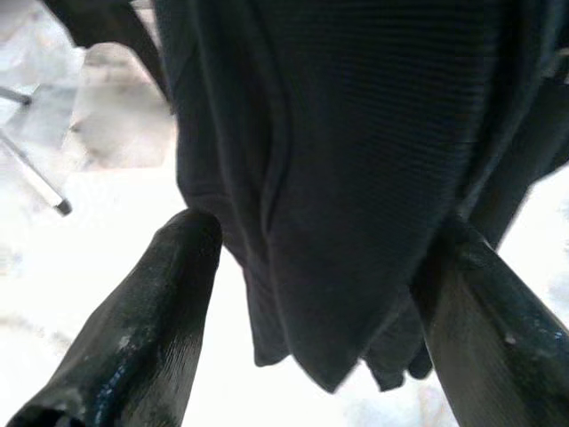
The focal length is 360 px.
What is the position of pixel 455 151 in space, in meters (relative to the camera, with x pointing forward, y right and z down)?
(0.061, 0.030, -0.011)

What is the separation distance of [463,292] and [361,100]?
40mm

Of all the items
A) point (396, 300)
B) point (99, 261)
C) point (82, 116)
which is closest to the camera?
point (396, 300)

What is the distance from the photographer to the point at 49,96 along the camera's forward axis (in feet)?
3.236

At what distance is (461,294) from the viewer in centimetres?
6.7

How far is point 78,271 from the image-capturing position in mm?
780

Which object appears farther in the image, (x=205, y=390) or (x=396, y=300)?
(x=205, y=390)

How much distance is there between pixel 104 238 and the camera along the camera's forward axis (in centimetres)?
80.3

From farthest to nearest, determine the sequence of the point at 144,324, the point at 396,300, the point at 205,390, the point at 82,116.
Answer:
1. the point at 82,116
2. the point at 205,390
3. the point at 396,300
4. the point at 144,324

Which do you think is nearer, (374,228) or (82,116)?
(374,228)

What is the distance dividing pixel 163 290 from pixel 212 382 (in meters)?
0.682

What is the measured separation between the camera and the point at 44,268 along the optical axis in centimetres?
79.1

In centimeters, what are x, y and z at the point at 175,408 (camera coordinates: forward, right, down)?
(6.7, -2.1, 3.7)

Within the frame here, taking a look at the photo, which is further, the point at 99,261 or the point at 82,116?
the point at 82,116

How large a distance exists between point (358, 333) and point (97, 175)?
0.918 meters

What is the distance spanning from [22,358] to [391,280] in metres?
0.897

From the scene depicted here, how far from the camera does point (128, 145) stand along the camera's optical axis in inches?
35.14

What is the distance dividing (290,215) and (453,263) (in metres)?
0.042

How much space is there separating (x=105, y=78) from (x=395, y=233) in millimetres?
1129

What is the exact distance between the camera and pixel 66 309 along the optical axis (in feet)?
2.466

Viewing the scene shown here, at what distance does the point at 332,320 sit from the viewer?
9.7cm

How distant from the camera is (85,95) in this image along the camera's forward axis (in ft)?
3.192

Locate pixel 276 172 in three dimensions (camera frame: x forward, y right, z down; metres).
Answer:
(0.092, -0.002, -0.011)
